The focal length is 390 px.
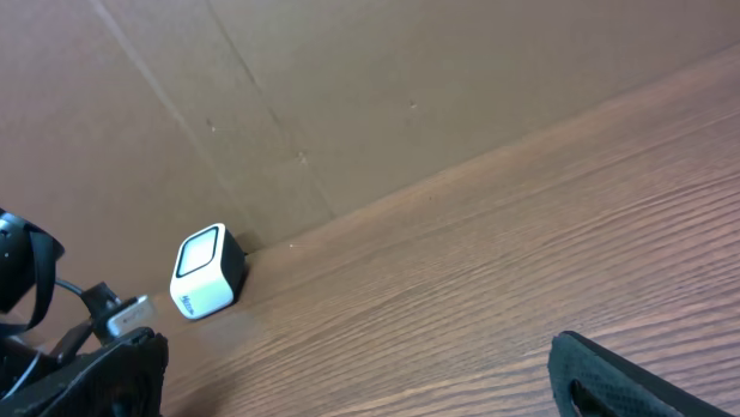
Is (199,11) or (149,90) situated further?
(149,90)

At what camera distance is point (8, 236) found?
283 mm

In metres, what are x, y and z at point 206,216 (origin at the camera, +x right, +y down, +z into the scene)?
(-0.290, 0.014, 0.685)

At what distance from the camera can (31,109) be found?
609mm

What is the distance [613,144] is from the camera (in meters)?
0.465

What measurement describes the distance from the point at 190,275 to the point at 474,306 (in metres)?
0.415

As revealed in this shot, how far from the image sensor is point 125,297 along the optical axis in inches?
30.93

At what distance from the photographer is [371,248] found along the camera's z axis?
0.525 meters

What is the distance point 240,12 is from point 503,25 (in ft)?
1.187

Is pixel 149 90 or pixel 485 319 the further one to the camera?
pixel 149 90

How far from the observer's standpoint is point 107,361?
0.072m

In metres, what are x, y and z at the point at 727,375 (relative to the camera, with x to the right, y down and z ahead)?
(0.200, 0.094, 0.219)

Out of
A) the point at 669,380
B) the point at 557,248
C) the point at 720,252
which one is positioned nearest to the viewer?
the point at 669,380

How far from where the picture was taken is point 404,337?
1.179ft

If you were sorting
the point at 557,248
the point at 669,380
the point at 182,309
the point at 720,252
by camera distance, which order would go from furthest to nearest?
the point at 182,309 → the point at 557,248 → the point at 720,252 → the point at 669,380

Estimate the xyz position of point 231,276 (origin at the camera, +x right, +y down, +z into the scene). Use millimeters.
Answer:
(-209, 102, 585)

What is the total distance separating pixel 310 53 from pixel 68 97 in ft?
1.288

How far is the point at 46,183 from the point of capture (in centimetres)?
67.2

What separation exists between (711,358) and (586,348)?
0.221 m

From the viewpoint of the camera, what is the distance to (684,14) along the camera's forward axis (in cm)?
51.1

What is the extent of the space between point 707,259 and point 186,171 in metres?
0.670

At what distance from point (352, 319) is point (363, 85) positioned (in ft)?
1.105

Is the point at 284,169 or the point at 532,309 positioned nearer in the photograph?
the point at 532,309
